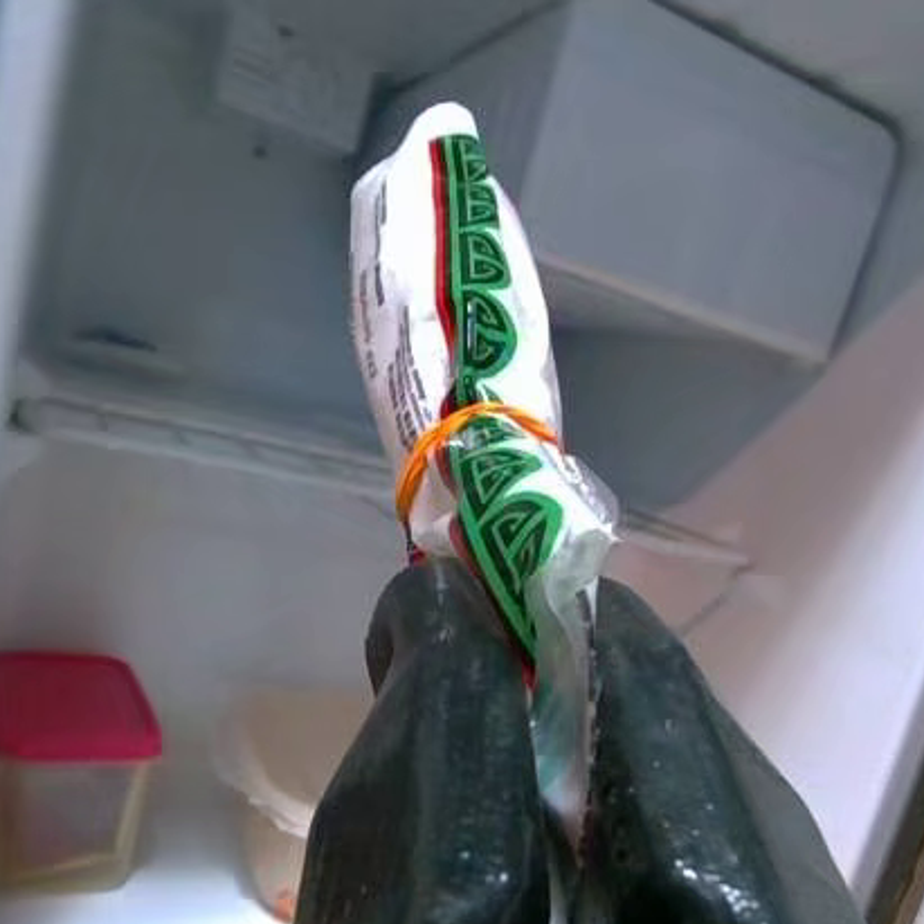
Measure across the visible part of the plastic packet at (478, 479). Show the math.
Physical size ≈ 2.0 cm
Endpoints: (399, 506), (563, 451)
Apparent size = √((563 − 399)² + (506 − 451)²) = 173 px
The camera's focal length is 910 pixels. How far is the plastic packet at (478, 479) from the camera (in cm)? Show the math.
Depth = focal length × physical size ÷ apparent size = 910 × 2.0 ÷ 173 = 10.5 cm
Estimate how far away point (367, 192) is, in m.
0.128
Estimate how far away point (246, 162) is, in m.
0.520
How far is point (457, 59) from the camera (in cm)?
44.9
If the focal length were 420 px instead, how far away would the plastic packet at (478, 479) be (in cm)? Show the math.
Depth = focal length × physical size ÷ apparent size = 420 × 2.0 ÷ 173 = 4.9 cm
